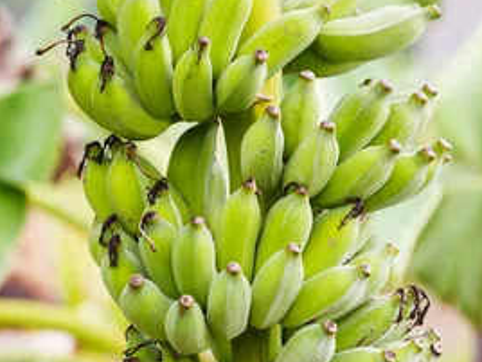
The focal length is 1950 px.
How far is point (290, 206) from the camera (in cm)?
169.1
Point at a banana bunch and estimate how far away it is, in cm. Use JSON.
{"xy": [279, 199], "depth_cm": 173.7}
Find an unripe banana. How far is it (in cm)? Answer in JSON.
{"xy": [374, 33], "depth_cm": 176.3}
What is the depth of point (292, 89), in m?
1.755
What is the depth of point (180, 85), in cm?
170.1
